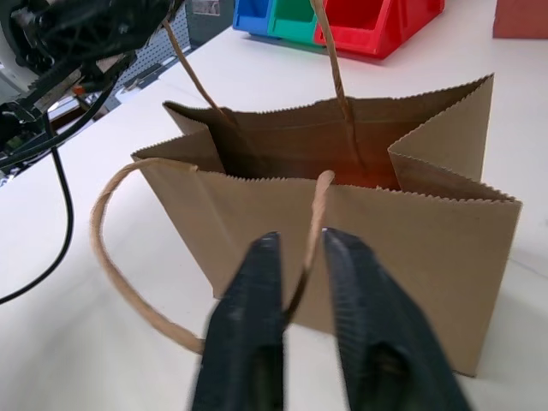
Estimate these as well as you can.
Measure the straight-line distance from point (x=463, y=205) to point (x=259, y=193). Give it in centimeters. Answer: 8.5 centimeters.
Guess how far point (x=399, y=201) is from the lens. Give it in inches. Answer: 4.8 inches.
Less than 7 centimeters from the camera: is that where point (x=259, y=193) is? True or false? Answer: False.
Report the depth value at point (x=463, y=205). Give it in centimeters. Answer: 11.3 centimeters.
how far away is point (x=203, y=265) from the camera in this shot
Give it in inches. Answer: 9.7 inches.
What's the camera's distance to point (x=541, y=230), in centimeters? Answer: 23.7 centimeters.
